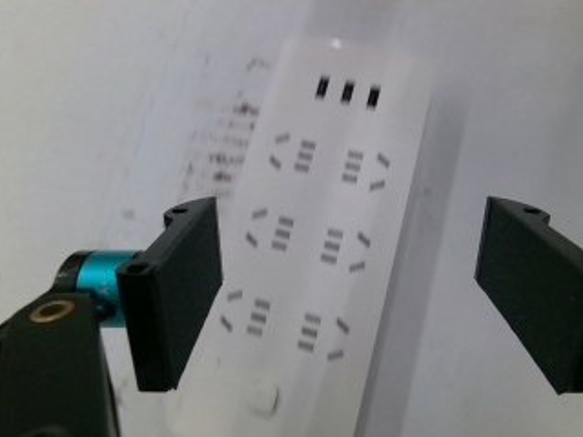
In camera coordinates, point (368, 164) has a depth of 197 millimeters.
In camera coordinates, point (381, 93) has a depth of 206 millimeters.
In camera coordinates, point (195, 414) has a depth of 179 millimeters.
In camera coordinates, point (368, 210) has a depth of 191 millimeters.
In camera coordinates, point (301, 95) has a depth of 212 millimeters.
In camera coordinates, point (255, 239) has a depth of 196 millimeters.
